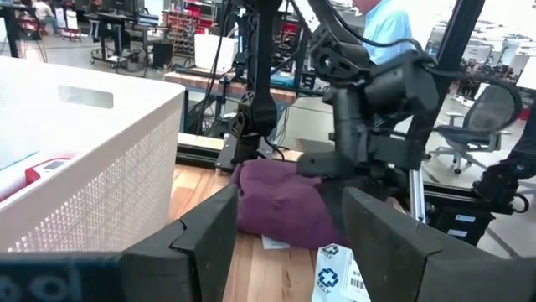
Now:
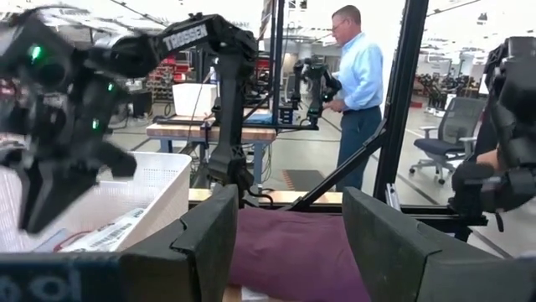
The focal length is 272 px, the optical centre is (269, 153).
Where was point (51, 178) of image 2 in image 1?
moved
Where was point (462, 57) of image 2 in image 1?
[506, 44]
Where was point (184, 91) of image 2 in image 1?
[205, 42]
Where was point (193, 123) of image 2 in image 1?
[211, 76]
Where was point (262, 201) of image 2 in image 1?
[276, 158]
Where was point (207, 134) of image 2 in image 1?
[225, 88]
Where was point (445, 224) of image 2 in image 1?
[467, 206]
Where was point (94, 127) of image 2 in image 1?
moved
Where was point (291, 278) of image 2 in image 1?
[302, 231]
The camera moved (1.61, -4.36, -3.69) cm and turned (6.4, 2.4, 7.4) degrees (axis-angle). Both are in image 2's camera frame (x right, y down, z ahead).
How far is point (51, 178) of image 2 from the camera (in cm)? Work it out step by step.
Same point in image 1: it moved, so can't triangulate
Depth by eye ≈ 29.5 cm
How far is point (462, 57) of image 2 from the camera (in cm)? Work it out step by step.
Same point in image 1: (506, 44)
Lens distortion: small
With the camera's turn undone = (506, 44) rotated by (-6.4, -2.4, -7.4) degrees = (465, 54)
Shift in x = 465 − 462 = 3 px, too small to triangulate
Depth by eye ≈ 489.3 cm
